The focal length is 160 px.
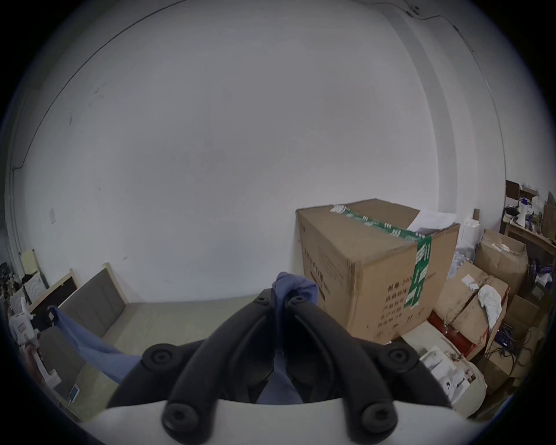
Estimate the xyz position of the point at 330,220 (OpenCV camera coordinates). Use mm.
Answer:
(224, -9, 677)

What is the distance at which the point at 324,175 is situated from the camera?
0.885 meters

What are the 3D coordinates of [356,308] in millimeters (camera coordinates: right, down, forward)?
(213, 232, 374)

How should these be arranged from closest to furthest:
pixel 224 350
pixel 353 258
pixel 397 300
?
pixel 224 350, pixel 353 258, pixel 397 300

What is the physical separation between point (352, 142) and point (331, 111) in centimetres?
22.9

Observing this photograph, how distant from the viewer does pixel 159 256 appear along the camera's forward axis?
886 mm

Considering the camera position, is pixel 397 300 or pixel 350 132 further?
pixel 350 132

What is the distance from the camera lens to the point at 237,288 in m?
1.002

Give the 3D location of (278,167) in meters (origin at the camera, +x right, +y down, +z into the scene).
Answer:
(0.002, -0.296, 0.852)

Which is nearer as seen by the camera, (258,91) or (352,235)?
(352,235)

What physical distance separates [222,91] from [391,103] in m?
1.169

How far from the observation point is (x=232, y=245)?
932 mm

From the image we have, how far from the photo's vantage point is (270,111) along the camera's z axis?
0.766 metres

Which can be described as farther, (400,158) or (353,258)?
(400,158)

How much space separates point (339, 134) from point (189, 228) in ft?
3.407

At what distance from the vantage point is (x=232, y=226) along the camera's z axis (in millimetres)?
905

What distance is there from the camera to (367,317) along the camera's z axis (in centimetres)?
39.1

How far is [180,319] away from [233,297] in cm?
38.5

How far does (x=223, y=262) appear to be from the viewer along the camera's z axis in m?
0.949

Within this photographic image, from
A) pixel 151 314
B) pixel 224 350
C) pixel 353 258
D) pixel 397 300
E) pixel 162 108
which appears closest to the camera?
pixel 224 350

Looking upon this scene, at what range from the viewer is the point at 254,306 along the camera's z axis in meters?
0.083

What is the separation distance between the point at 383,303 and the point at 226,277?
0.875 metres

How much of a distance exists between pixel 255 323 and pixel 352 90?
4.083ft
